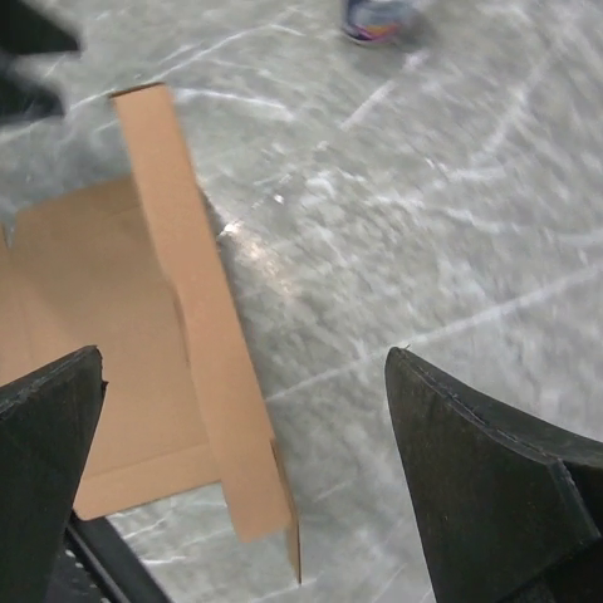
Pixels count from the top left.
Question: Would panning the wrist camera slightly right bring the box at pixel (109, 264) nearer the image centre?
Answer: no

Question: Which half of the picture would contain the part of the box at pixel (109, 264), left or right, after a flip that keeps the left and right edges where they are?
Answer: left

